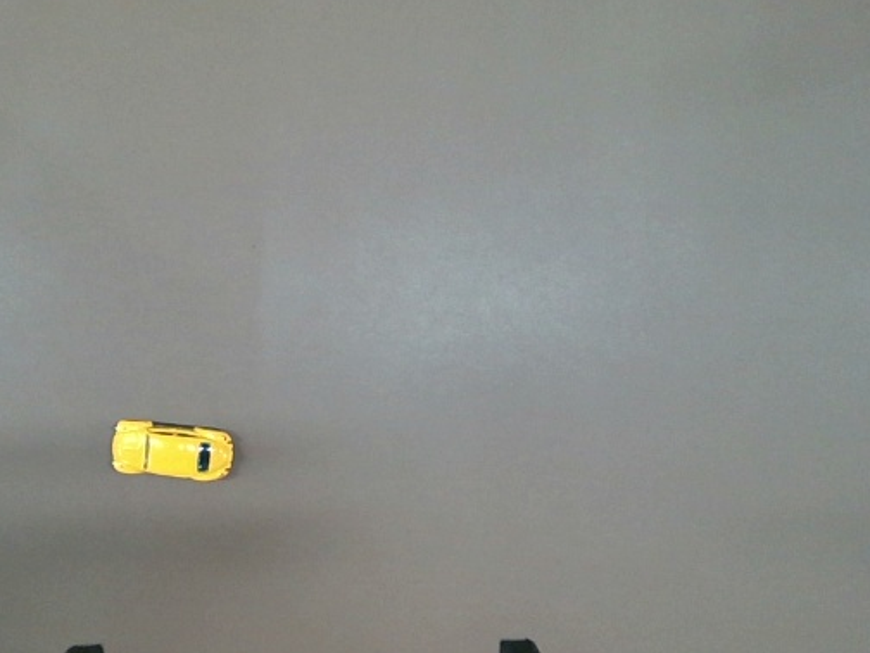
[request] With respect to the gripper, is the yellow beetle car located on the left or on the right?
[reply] left
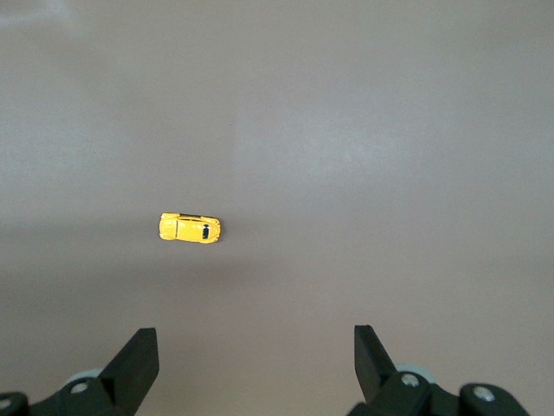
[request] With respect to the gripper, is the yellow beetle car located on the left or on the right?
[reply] left
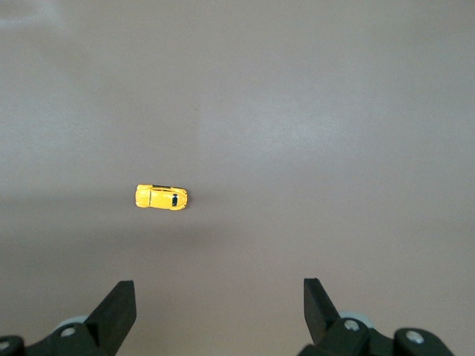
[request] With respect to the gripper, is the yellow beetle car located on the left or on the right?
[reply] left
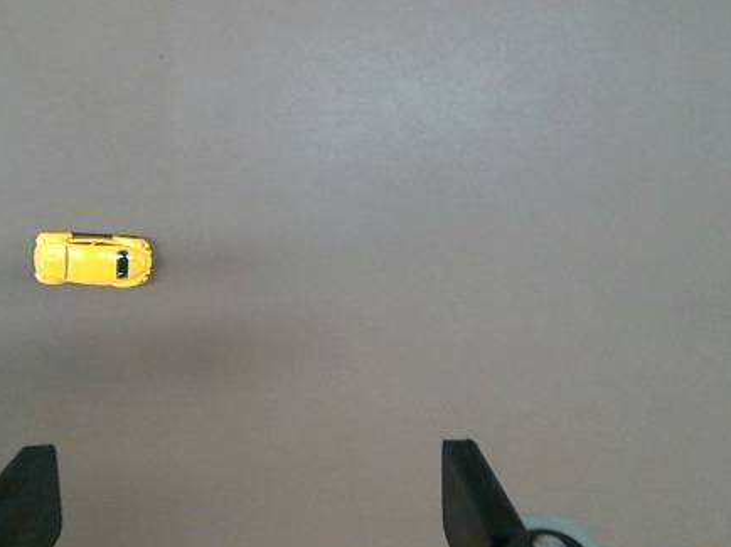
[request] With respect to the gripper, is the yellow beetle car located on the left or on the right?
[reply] left
